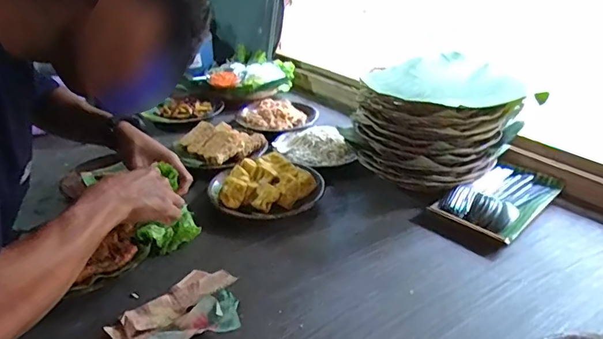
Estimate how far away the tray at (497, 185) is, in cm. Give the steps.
Opposite edges: (427, 208), (563, 183)
Real span ≈ 22.2 cm
Span in the image = √((563 − 427)² + (208 − 183)²) = 138 px
Focal length ≈ 460 px
Distance = focal length × real span ÷ span in the image = 460 × 22.2 ÷ 138 = 74.0 cm
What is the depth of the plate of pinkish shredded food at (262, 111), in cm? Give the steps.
Opposite edges: (237, 114), (317, 118)
Real span ≈ 18.3 cm
Span in the image = √((317 − 237)² + (118 − 114)²) = 80 px
Distance = focal length × real span ÷ span in the image = 460 × 18.3 ÷ 80 = 105.2 cm
